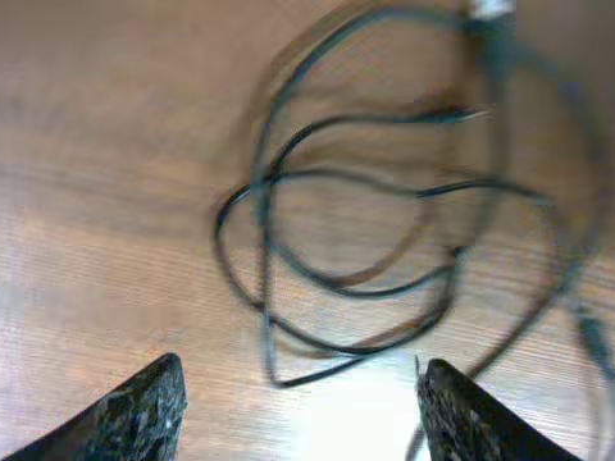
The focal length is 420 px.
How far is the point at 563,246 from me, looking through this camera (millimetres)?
Roughly 220 millimetres
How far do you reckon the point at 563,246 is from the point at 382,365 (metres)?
Roughly 0.116 metres
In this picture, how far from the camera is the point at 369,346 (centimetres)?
Roughly 20.9 centimetres
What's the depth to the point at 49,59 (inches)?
Roughly 6.1 inches
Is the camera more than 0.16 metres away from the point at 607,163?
Yes
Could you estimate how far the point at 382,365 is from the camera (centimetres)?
Roughly 21.2 centimetres
